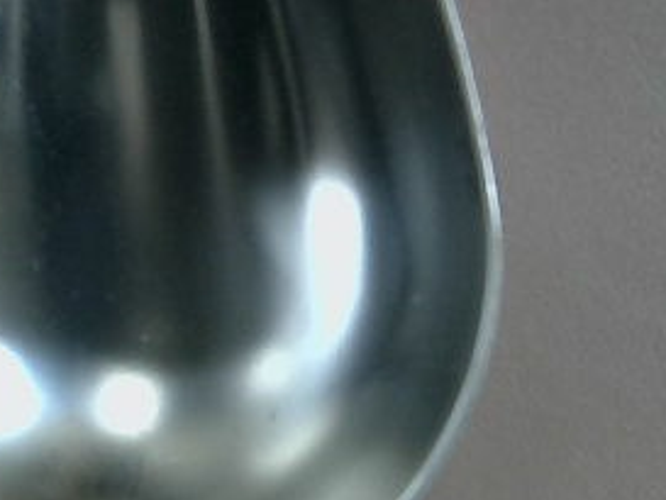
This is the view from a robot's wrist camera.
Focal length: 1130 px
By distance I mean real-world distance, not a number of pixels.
How far are pixel (354, 459) and pixel (613, 267) from each other? A rough figure will do.
Answer:
6 cm
Distance of pixel (613, 267) from the lens? A rough figure will do.
Answer:
19 cm
What's the range from the camera to pixel (576, 342)? A rough figure will do.
Answer:
19 cm
